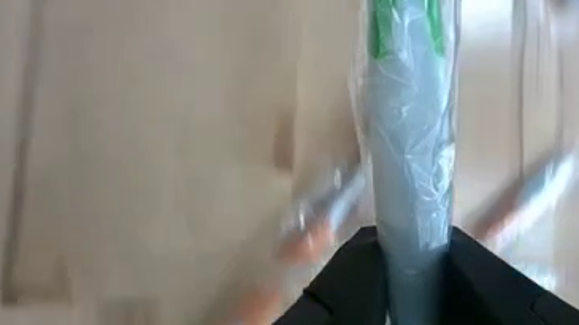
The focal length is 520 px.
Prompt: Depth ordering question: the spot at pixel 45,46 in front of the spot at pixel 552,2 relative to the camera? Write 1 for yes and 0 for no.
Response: 1

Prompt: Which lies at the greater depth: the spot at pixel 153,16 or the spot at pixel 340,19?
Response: the spot at pixel 340,19

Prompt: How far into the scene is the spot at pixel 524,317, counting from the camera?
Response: about 6.3 cm

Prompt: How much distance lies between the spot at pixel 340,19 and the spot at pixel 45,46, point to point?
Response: about 10.7 cm

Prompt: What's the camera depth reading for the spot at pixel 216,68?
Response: about 18.4 cm

